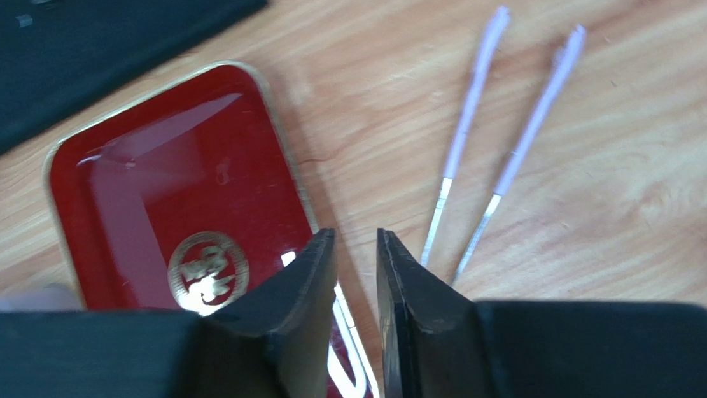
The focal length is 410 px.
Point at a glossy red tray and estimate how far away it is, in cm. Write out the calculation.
Pixel: (181, 206)
Edges: (64, 241), (292, 160)
Apparent span = √((292 − 64)² + (241 − 160)²) = 242 px
True span ≈ 16.3 cm
Distance from the camera = focal length × true span ÷ apparent span = 410 × 16.3 ÷ 242 = 27.6 cm
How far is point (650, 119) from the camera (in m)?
0.227
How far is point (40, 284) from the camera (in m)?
0.293
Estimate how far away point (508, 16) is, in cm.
24.2
